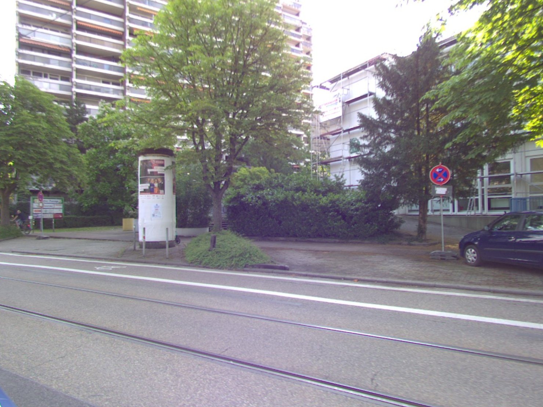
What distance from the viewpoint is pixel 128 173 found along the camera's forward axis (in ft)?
122

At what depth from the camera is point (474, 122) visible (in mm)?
12508

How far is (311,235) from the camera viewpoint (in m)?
17.2

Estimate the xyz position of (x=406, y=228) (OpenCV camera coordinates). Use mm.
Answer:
(5958, 1081, 16115)

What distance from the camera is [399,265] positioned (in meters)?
9.48

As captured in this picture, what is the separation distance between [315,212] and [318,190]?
43.0 inches

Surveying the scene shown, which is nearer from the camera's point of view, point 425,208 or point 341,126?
point 425,208

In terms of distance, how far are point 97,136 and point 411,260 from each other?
106ft

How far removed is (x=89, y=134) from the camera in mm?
33937

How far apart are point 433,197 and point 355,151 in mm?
12189

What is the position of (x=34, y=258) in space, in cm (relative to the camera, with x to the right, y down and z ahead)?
(-830, 189, 1299)

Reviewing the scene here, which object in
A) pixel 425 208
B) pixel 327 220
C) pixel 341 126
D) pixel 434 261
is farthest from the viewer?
pixel 341 126

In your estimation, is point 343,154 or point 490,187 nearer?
point 490,187

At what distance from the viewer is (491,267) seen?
351 inches

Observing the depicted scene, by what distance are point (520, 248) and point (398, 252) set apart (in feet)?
12.0

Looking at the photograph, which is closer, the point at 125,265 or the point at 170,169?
the point at 125,265

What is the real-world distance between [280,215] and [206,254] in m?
6.85

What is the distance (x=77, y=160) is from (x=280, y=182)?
1465 cm

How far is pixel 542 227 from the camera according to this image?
8.38m

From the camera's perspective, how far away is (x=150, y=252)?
13.2 metres

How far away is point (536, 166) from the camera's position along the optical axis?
17.8 meters

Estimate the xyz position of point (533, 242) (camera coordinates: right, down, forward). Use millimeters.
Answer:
(6169, 906, 8559)

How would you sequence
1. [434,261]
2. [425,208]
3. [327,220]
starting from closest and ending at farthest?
1. [434,261]
2. [327,220]
3. [425,208]
